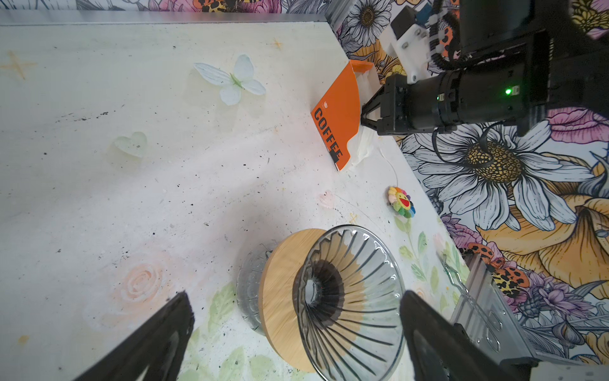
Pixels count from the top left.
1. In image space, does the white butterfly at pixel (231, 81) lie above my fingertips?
yes
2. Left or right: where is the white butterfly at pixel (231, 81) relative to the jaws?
left
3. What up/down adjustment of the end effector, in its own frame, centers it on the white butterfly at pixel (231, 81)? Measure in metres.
up: 0.069
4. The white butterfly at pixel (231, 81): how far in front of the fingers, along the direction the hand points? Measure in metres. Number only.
0.345
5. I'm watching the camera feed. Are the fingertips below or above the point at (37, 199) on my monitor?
below
